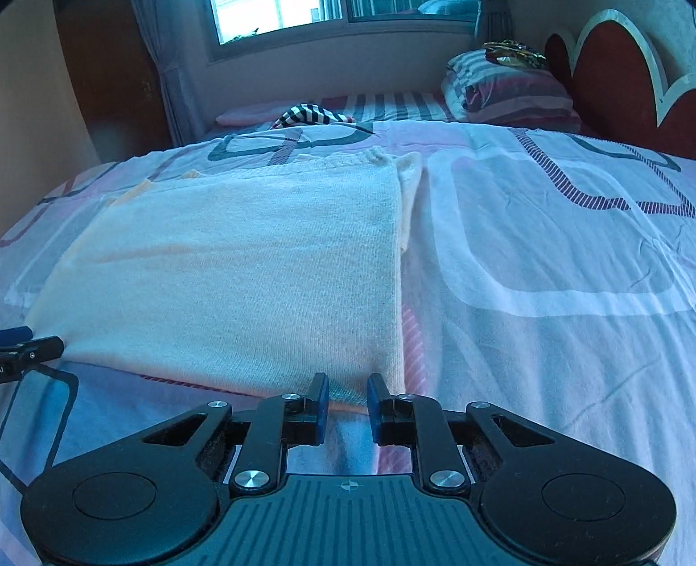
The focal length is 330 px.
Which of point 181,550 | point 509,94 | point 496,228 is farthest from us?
point 509,94

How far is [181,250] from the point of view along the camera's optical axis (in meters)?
0.256

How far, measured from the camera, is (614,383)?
0.440 ft

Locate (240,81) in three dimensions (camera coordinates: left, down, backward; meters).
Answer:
(0.631, -1.203, -1.637)

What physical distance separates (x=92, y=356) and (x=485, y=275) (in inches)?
11.16

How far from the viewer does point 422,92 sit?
161.5cm

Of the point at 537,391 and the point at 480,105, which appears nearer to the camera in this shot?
the point at 537,391

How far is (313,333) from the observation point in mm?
180

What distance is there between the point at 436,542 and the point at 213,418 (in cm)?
6.2

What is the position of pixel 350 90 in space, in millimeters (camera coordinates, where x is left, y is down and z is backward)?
(-10, -1092, -1660)

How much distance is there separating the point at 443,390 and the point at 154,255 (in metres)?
0.258

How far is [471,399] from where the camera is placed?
145mm

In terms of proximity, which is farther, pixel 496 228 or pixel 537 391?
pixel 496 228

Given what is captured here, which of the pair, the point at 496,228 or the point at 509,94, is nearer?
the point at 496,228

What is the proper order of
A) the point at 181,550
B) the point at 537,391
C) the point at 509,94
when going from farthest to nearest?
the point at 509,94
the point at 537,391
the point at 181,550

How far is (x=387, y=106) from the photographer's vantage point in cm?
141.1

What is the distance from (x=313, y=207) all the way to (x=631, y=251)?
0.279m

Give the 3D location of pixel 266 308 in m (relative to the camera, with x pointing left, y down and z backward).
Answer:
(0.049, 0.015, -0.198)

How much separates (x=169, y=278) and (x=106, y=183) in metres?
0.435

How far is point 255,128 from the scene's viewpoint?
1427mm

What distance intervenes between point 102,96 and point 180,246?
2491 mm

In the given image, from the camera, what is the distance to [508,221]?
246 millimetres

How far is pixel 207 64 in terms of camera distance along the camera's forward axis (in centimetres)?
156.2
